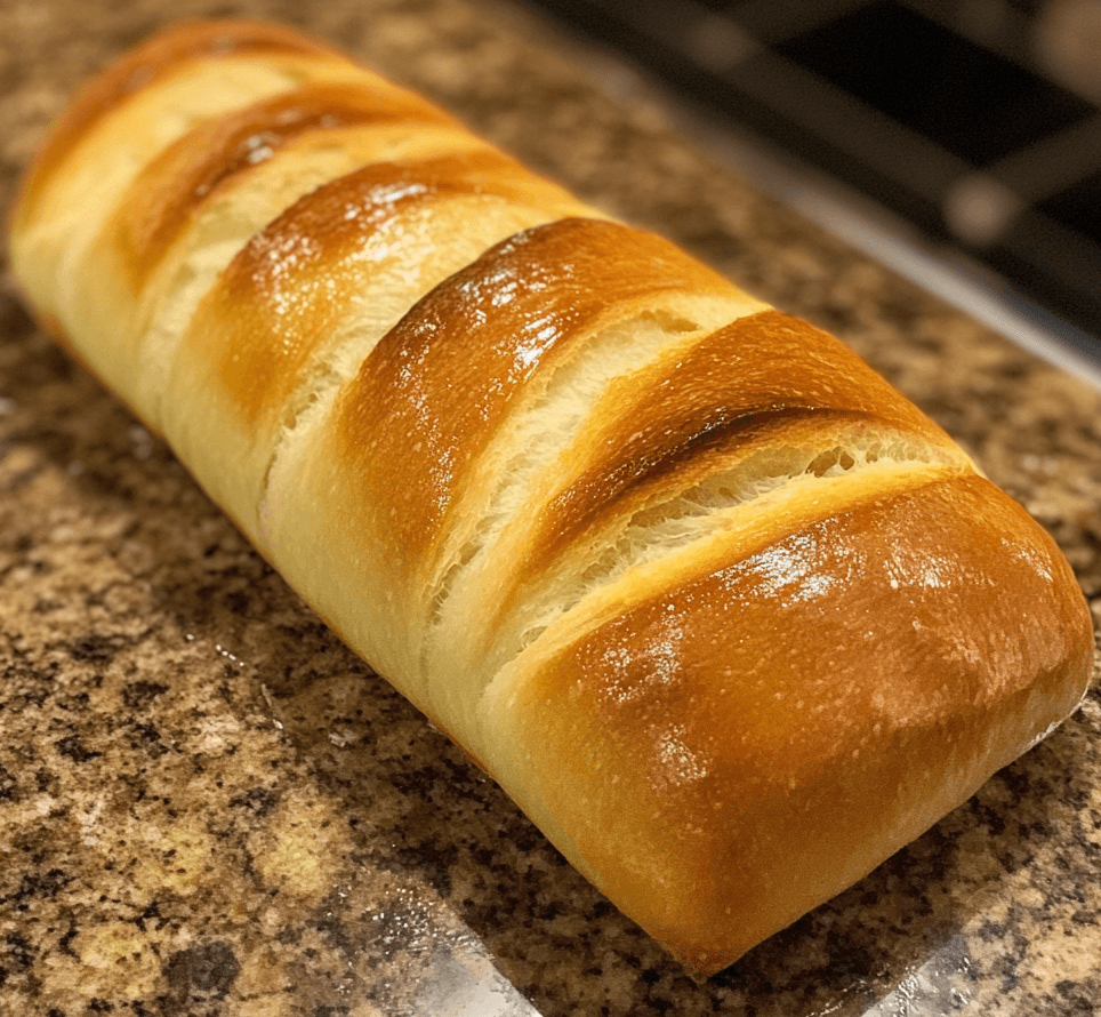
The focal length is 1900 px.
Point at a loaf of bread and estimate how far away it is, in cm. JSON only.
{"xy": [554, 478], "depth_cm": 34.9}
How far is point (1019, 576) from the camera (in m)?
0.348
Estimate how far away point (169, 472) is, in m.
0.444
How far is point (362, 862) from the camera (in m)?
0.358
